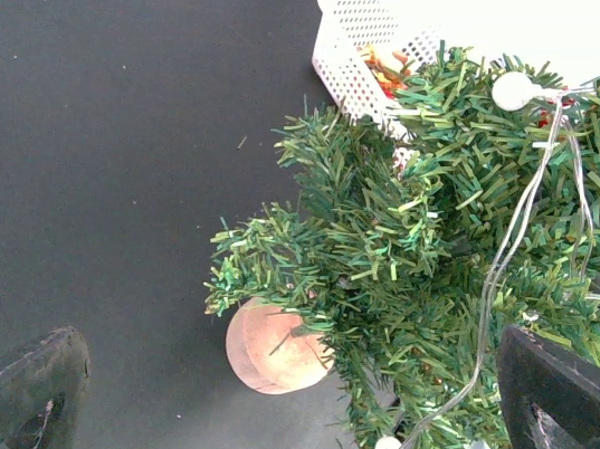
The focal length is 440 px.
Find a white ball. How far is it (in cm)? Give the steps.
Pixel: (513, 88)
Edges: (500, 77), (526, 104)
Apparent size = sqrt((526 - 500)^2 + (104 - 77)^2) = 37 px
True size ≈ 1.6 cm
Distance from the camera = focal length * true size / apparent size = 440 * 1.6 / 37 = 19.0 cm
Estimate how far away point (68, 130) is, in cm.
44.3
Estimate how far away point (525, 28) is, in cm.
74.0
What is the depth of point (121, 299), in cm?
39.5
